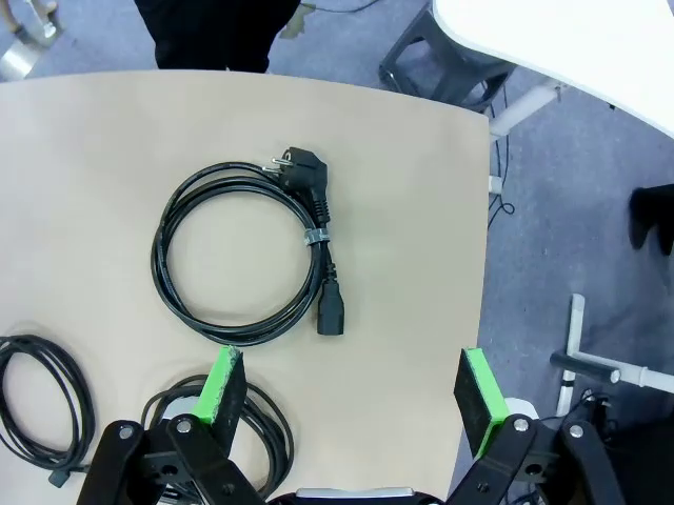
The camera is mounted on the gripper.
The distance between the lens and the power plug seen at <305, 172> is 30.4 cm.
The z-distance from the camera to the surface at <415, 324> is 33.9 cm.
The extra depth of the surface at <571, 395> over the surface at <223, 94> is 95.7 cm.
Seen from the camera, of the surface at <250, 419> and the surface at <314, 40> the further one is the surface at <314, 40>.
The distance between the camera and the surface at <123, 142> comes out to 31.7 cm.
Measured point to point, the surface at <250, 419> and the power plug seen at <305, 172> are 21.3 cm apart.
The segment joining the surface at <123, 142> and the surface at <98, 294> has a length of 14.8 cm.
